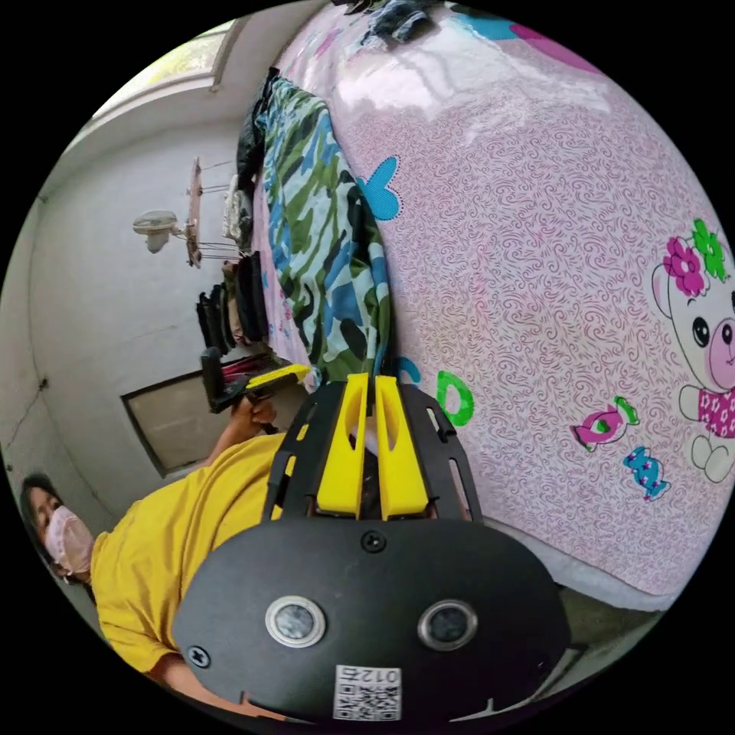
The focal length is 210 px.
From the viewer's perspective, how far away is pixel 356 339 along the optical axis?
25.9 cm

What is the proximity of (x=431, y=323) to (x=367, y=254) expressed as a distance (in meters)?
0.103

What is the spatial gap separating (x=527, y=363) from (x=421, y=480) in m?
0.111

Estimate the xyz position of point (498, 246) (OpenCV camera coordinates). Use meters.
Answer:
(0.087, -0.087, 0.114)

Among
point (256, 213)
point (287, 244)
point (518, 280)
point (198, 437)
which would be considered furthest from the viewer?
point (198, 437)

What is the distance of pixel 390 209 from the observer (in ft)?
0.593

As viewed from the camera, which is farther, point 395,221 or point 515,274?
point 395,221

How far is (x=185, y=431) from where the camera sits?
1708 millimetres

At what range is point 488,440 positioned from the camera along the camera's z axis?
155 mm

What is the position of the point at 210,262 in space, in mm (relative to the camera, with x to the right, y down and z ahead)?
(-1441, -1023, 1475)

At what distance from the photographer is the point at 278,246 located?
1.261ft

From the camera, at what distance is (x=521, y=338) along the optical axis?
0.390 ft

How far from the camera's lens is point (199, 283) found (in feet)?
4.828

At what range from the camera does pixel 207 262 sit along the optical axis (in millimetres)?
1457

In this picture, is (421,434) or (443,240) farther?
(443,240)

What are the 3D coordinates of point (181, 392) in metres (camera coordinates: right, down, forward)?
(-1.829, 0.162, 1.613)

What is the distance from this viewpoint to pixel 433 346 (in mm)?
183

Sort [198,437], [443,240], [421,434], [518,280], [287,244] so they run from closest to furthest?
[421,434] < [518,280] < [443,240] < [287,244] < [198,437]

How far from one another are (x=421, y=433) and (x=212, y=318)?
1.587m

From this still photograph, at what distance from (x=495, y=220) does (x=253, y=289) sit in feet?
3.288

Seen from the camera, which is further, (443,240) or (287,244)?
(287,244)

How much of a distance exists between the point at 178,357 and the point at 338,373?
2.112 metres

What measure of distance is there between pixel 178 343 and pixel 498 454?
91.44 inches
